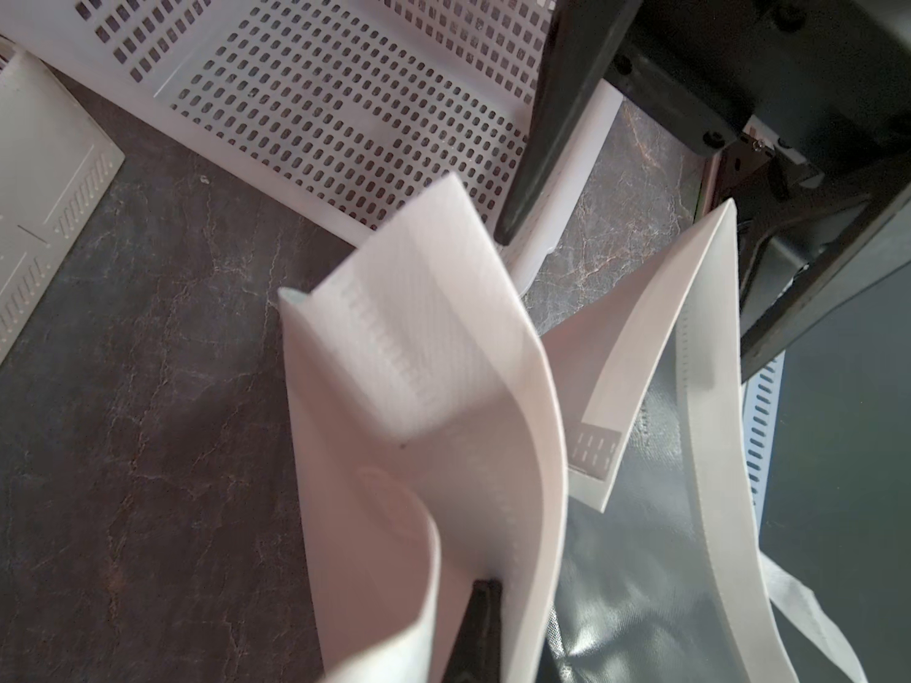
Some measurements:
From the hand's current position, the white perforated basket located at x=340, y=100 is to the left.
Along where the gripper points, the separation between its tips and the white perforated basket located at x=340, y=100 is 35.3 cm.
